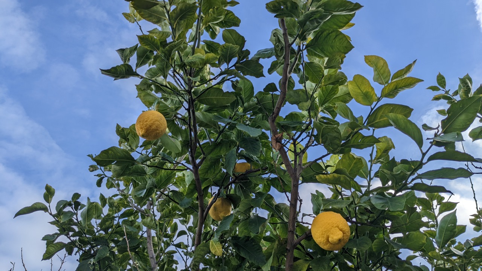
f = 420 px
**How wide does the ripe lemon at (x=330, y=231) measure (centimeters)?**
About 7.6 centimeters.

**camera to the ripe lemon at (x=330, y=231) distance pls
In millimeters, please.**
It's 792 millimeters away.

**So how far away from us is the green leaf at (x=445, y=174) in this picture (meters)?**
That's 0.793 meters.

